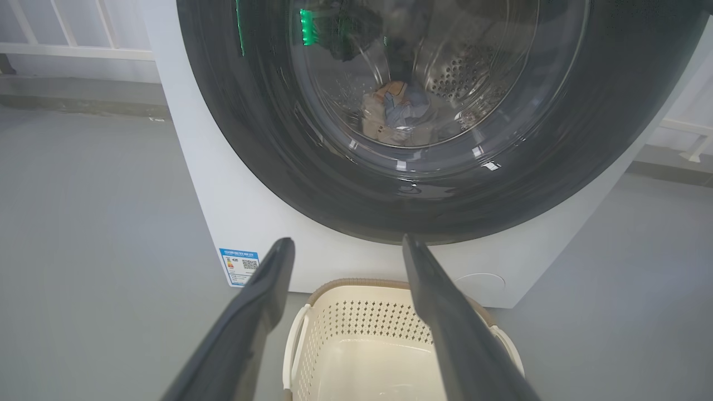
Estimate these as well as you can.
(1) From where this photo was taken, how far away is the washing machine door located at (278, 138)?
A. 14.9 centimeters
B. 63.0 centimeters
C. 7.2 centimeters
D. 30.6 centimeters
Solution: D
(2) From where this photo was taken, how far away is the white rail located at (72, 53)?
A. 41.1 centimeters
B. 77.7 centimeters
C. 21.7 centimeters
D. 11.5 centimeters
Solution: B
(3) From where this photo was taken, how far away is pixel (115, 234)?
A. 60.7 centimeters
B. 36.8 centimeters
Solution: A
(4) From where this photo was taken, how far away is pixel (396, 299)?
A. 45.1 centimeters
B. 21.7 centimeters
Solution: A
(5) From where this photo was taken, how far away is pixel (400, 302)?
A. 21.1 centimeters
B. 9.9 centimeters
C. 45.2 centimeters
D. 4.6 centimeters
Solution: C
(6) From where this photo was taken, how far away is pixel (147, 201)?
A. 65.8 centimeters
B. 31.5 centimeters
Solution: A
